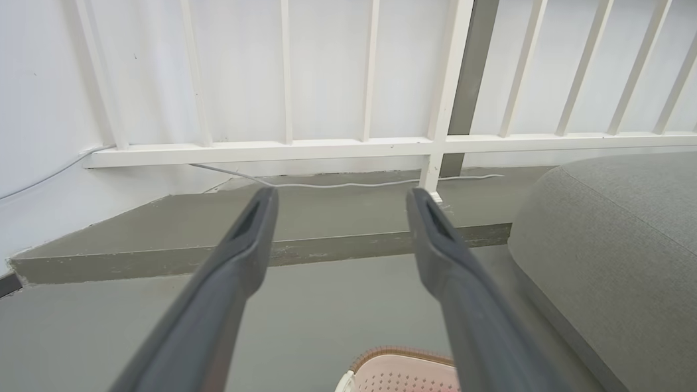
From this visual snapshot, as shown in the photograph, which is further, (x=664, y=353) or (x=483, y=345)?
(x=664, y=353)

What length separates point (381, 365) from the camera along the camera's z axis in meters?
0.463

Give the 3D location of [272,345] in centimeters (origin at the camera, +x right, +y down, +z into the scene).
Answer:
(-14.2, 27.8, 60.8)

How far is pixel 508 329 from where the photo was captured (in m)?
0.064

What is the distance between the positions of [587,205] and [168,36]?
3.058 ft

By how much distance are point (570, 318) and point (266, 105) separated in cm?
87.2

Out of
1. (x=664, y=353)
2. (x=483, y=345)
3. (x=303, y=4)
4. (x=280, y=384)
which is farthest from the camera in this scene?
(x=303, y=4)

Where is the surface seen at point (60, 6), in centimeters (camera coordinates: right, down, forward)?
(-54.4, -35.8, 54.4)

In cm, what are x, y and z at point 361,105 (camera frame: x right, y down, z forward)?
(4.0, -28.5, 101.5)

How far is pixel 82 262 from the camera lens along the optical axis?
0.671 metres

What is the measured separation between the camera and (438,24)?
0.937m

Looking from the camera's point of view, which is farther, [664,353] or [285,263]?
[285,263]

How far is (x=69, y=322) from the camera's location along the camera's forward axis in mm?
606

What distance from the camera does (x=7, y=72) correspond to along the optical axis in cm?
51.8

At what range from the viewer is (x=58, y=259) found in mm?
655

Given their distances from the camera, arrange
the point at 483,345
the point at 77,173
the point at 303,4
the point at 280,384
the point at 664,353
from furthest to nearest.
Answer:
the point at 303,4 > the point at 77,173 > the point at 280,384 > the point at 664,353 > the point at 483,345

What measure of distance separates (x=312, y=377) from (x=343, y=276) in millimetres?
246

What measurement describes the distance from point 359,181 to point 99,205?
0.699 meters

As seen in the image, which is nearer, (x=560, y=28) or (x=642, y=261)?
(x=642, y=261)

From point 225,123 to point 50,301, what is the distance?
0.599 metres

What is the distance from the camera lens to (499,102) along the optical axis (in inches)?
41.21

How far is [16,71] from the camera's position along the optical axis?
528 mm

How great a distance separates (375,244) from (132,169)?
636mm
